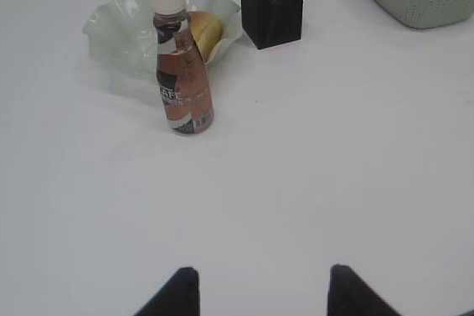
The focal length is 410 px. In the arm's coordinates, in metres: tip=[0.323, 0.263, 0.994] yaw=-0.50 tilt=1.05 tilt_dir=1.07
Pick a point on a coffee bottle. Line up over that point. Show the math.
Coffee bottle: at (183, 75)
Going straight down, the gripper lands: below the image
Offset right in the image ≈ -0.081 m
Offset up in the image ≈ 0.320 m
Image right, in the arm's axes = (cos(yaw), sin(yaw)) = (cos(-0.50), sin(-0.50)) = (0.878, -0.479)
Image up, in the arm's axes = (-sin(yaw), cos(yaw)) = (0.479, 0.878)
Move = offset right × image right + offset up × image up = -0.081 × (0.878, -0.479) + 0.320 × (0.479, 0.878) = (0.082, 0.320) m
Goal = tip + move = (0.323, 0.263) + (0.082, 0.320) = (0.405, 0.583) m
Distance to move = √(0.082² + 0.320²) = 0.330 m
Already lined up (within 0.02 m)? 0.330 ≥ 0.02, so no
